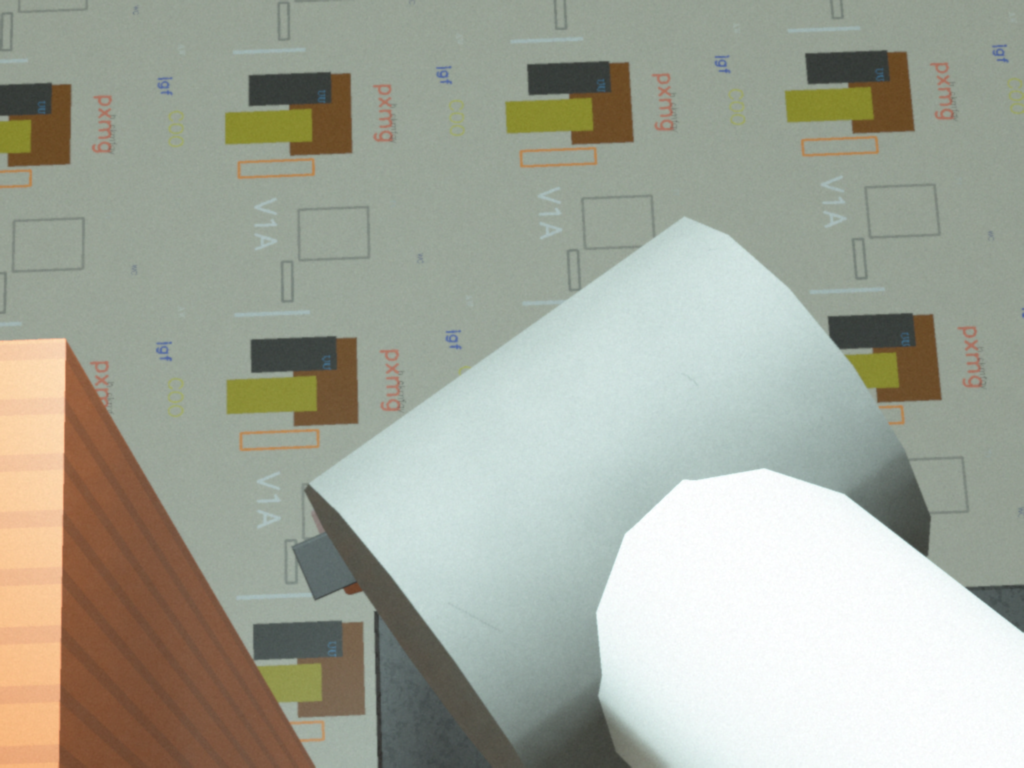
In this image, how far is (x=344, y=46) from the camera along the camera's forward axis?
192.9 centimetres

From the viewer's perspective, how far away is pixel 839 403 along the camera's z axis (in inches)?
18.24

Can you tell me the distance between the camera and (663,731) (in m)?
0.442

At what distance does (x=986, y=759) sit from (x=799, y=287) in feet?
4.860

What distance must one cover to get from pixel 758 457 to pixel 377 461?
0.253 ft

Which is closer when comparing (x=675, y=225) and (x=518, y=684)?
(x=518, y=684)

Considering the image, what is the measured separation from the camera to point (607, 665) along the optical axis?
45.3cm

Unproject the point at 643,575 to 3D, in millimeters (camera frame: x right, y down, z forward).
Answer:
(25, 37, 448)

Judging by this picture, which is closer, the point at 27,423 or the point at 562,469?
the point at 562,469

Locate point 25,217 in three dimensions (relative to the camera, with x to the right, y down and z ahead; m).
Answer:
(-0.392, -0.134, 1.885)

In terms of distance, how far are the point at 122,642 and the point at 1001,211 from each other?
1338 mm

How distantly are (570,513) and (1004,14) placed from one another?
156.9cm

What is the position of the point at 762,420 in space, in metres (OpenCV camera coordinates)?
(0.049, 0.007, 0.460)

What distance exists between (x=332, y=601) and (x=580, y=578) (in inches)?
53.29

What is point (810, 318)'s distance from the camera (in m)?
0.466

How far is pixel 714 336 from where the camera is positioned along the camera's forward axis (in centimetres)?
46.6

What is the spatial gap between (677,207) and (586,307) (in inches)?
55.56

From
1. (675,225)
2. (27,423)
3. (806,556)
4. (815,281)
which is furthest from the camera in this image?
(815,281)

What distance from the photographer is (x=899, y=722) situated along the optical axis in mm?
408

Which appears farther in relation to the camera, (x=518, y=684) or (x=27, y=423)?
(x=27, y=423)

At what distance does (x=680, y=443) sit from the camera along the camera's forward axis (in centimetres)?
45.9

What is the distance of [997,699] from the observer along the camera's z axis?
1.339 feet

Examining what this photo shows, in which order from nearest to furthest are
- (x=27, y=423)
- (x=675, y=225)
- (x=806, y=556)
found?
(x=806, y=556), (x=675, y=225), (x=27, y=423)
